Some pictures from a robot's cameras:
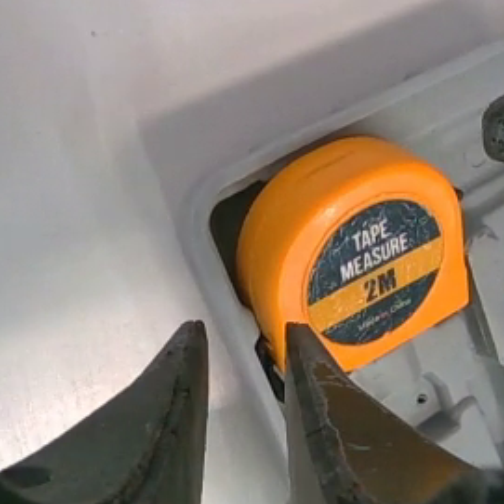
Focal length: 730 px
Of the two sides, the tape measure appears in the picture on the right.
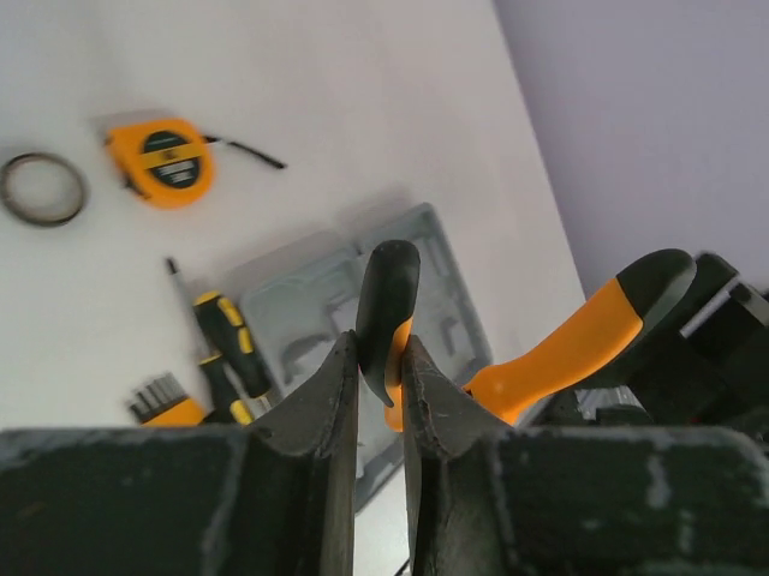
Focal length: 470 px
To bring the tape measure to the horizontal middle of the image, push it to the right.
